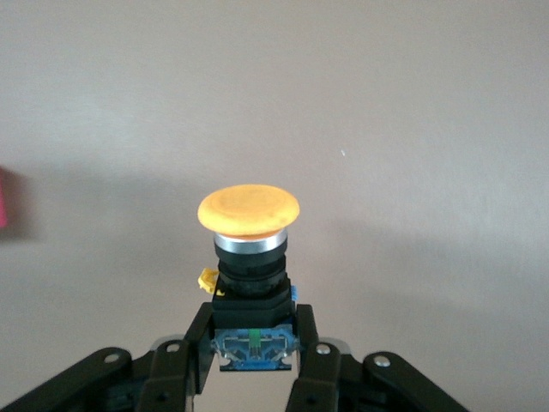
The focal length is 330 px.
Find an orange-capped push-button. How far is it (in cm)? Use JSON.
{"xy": [246, 212], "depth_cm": 12.0}
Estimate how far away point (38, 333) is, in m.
0.314
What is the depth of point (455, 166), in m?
0.284
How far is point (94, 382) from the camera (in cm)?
9.7
